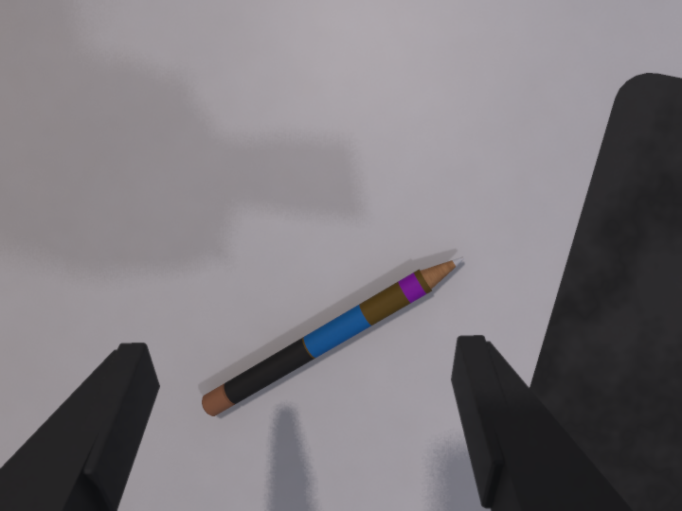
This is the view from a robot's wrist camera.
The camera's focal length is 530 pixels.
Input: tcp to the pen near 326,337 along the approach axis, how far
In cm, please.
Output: Approximately 5.9 centimetres
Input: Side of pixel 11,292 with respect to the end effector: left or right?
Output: Left
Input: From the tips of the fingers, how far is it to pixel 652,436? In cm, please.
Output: Approximately 14.5 centimetres
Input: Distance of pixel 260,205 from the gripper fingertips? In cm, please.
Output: Approximately 10.2 centimetres
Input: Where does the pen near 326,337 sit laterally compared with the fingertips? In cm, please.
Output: 0.4 centimetres to the right
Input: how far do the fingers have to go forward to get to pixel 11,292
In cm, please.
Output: Approximately 9.5 centimetres
